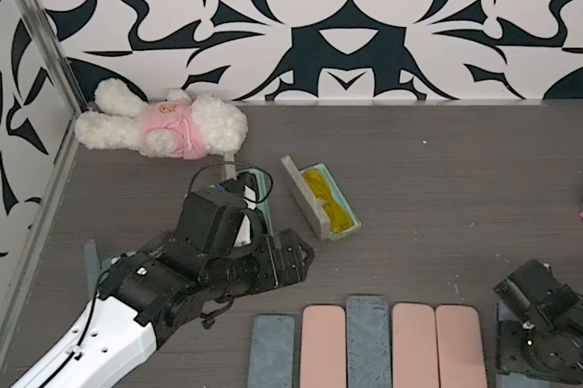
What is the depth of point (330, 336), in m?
0.87
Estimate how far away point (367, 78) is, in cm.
122.6
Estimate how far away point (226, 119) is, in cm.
107.2
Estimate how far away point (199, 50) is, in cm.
116.2
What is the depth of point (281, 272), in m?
0.68
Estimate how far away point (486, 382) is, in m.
0.83
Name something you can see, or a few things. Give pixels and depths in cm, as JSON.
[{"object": "pink case with red glasses", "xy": [322, 327], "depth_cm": 87.7}, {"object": "mint case with white sunglasses", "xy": [368, 317], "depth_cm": 88.8}, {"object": "white plush toy pink outfit", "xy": [196, 126], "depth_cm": 107.1}]
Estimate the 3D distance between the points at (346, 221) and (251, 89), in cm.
40.1
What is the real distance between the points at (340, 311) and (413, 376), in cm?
14.8
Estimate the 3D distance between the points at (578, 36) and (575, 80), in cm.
11.3
